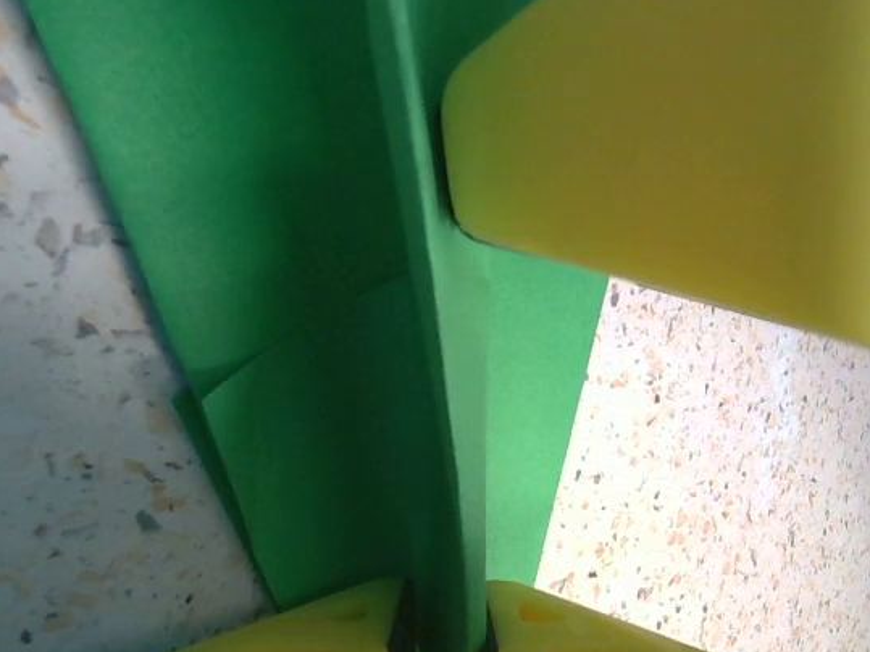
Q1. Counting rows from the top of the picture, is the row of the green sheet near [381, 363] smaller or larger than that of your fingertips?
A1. smaller

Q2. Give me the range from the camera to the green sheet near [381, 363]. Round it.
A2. around 9cm

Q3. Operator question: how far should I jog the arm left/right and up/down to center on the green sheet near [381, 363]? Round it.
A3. 1cm to the left, then 4cm up

